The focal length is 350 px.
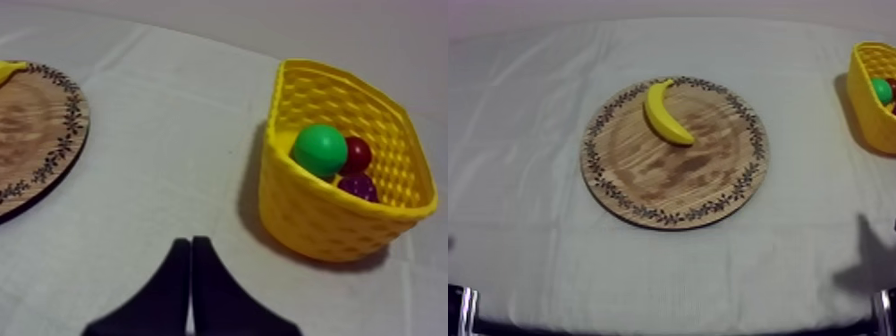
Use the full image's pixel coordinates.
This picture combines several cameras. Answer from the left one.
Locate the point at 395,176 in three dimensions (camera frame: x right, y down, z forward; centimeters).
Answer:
(19.6, 0.9, 36.2)

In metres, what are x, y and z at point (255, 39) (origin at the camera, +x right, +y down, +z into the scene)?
(0.059, -0.236, 0.604)

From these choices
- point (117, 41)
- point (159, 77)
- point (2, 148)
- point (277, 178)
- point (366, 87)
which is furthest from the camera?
point (117, 41)

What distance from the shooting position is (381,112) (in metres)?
0.405

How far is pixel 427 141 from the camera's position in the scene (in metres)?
0.556

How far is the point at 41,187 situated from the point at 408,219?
32.9cm

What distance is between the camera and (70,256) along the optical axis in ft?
0.885

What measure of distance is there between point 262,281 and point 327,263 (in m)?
0.076

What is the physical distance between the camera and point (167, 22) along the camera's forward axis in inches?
23.88

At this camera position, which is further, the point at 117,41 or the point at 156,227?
the point at 117,41

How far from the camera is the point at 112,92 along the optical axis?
0.441 metres

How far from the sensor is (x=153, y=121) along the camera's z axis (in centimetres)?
41.8

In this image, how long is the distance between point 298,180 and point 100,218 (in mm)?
180

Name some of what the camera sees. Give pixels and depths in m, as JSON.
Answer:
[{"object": "small red fruit", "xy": [356, 154], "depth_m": 0.400}, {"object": "basket", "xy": [325, 219], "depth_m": 0.267}, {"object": "green fruit", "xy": [320, 148], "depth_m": 0.371}, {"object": "purple fruit", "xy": [360, 186], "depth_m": 0.351}]

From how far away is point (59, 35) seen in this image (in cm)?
52.6

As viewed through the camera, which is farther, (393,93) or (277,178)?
(393,93)

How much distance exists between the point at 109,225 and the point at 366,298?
0.258 meters

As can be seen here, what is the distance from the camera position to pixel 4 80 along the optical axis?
15.79 inches
